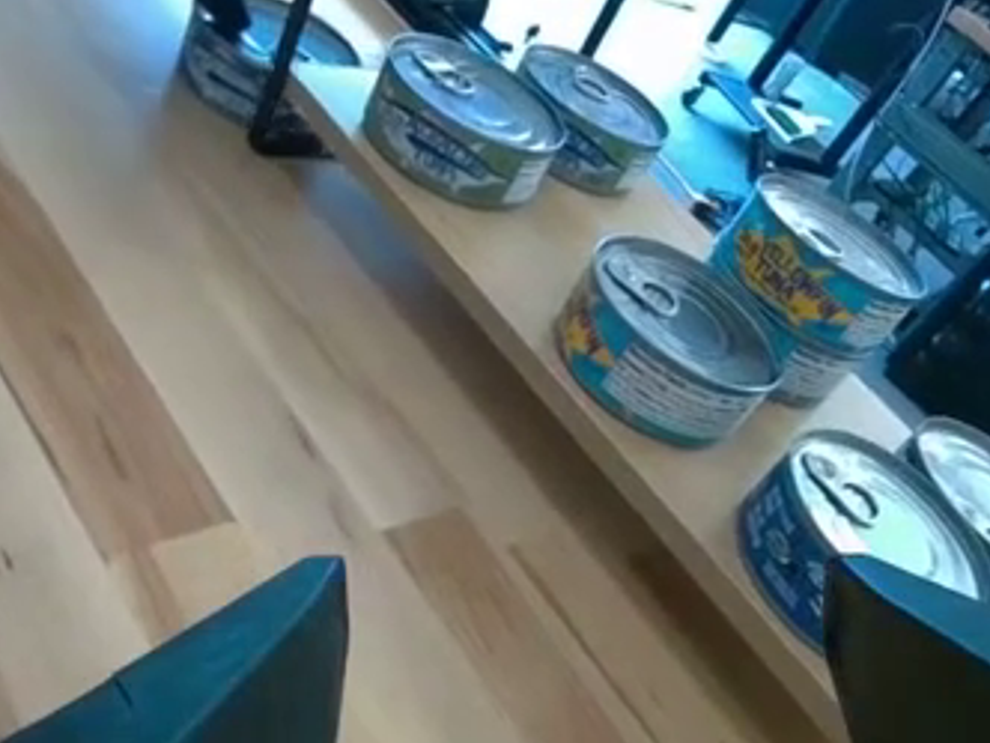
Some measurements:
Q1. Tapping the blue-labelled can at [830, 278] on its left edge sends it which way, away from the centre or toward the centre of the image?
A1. Away from the centre.

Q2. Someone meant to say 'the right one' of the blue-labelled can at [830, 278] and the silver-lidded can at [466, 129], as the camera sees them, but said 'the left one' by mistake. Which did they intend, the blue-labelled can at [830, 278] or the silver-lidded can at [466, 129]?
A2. The blue-labelled can.

